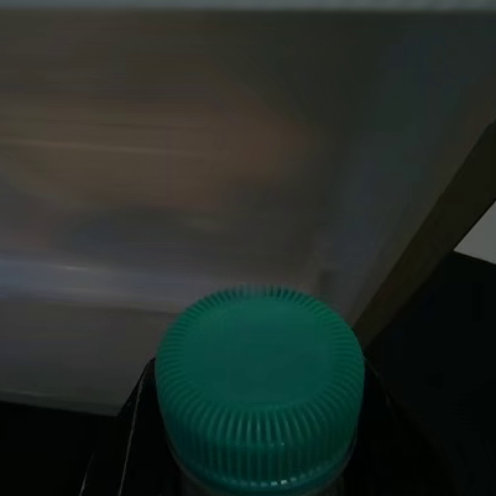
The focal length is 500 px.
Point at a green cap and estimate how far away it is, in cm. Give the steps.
Pixel: (261, 366)
Edge pixels: (158, 394), (361, 394)
Size in pixels = 361 - 158 = 203 px
Real size ≈ 2.9 cm
Depth = focal length × real size / size in pixels = 500 × 2.9 / 203 = 7.1 cm
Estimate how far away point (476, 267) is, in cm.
51.1
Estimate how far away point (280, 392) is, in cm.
6.7
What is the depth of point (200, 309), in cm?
8.1
